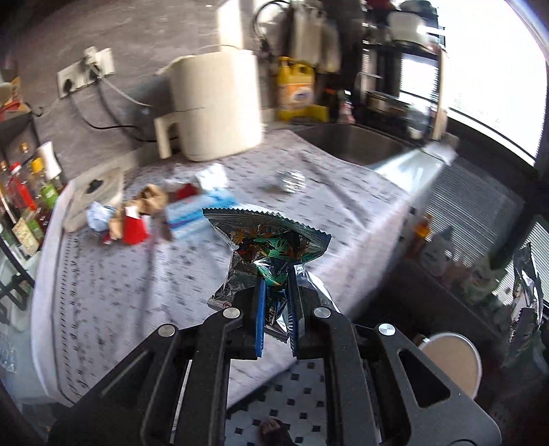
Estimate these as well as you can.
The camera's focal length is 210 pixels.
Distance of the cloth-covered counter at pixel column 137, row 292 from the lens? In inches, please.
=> 8.4 inches
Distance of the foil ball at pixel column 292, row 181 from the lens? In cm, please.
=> 33.9 centimeters
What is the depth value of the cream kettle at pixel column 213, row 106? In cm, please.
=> 39.1 centimeters
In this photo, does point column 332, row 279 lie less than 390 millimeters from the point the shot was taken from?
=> yes
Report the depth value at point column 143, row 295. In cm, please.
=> 21.0 centimeters
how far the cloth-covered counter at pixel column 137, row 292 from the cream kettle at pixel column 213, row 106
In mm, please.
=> 378 millimeters
